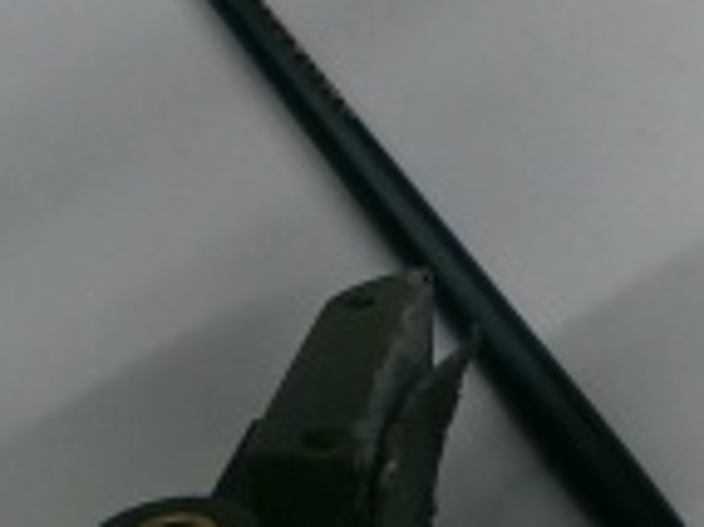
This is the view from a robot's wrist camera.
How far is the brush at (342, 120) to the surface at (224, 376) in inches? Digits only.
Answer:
1.4
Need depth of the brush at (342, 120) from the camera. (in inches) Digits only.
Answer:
5.5
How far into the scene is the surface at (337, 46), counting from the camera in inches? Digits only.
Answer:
5.7
